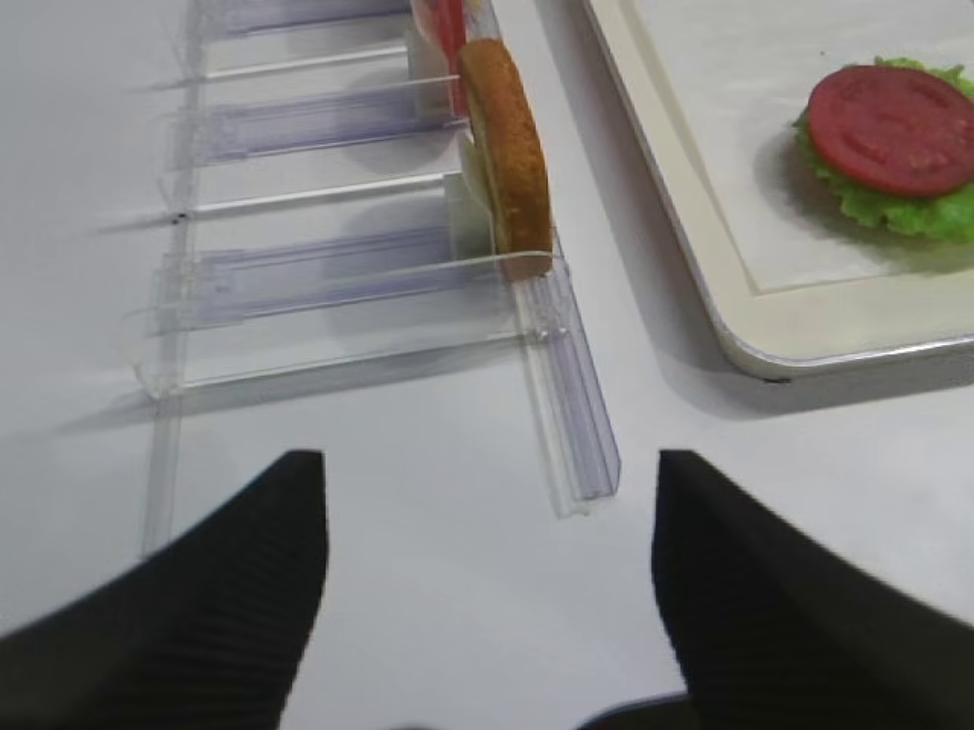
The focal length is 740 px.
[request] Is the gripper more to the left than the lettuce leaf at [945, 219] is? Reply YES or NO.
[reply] YES
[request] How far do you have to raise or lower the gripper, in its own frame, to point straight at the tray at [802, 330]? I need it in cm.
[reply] down by 4.9 cm
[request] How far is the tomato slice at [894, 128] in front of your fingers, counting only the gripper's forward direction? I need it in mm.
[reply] approximately 259 mm
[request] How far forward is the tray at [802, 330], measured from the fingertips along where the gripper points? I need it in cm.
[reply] approximately 20.0 cm
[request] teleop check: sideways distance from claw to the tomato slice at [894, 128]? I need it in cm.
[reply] right by 19.2 cm
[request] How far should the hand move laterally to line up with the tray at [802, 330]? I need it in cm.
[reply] right by 13.8 cm
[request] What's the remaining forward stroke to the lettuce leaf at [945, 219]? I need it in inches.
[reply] approximately 8.8 in
